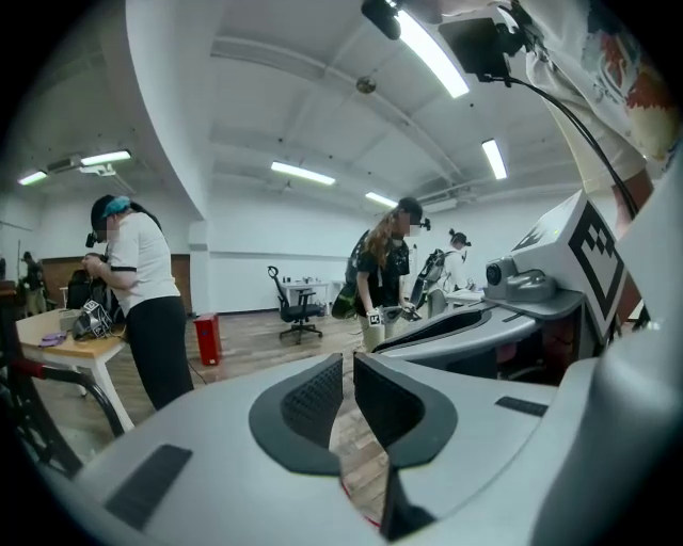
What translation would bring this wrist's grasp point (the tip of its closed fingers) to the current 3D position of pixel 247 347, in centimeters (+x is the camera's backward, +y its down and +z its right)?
(-179.7, 95.9, -140.4)

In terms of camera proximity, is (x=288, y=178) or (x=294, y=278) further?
(x=294, y=278)

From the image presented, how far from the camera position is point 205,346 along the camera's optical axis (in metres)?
1.31

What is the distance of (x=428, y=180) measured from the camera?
3690mm

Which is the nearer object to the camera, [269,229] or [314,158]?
[314,158]

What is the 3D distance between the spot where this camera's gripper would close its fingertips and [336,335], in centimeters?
259.4

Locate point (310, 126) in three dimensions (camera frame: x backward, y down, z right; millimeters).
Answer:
(-2164, -2532, -658)

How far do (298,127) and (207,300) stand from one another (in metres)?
3.85

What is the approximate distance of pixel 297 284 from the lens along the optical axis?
11.696 feet

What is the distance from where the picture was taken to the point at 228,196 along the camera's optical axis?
3.07 m

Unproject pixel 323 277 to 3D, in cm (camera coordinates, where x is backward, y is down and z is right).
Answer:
(-467.1, 11.7, -71.5)

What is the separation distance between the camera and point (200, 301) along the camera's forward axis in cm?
277.3

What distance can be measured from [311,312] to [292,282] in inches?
77.22

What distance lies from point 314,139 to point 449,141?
8.560 ft

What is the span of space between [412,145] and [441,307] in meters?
2.77

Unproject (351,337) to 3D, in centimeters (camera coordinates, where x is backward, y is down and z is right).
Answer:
(-244.3, 100.3, 5.0)

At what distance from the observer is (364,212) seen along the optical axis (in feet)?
17.50

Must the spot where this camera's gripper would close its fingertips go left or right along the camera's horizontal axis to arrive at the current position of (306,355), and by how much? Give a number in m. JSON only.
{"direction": "left", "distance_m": 0.521}

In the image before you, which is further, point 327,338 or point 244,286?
point 244,286

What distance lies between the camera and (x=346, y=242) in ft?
16.32

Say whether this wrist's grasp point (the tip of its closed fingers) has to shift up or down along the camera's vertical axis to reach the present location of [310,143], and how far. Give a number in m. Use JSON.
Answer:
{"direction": "up", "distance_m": 2.559}

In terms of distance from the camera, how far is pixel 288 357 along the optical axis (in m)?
1.76

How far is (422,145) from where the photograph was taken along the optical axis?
7.991ft

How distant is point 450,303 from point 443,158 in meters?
3.15

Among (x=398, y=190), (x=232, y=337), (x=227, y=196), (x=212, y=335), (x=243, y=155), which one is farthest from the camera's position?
(x=398, y=190)

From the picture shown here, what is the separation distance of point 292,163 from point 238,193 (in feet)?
5.28

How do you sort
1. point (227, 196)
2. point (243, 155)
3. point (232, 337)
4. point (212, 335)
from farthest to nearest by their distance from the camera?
1. point (227, 196)
2. point (243, 155)
3. point (232, 337)
4. point (212, 335)
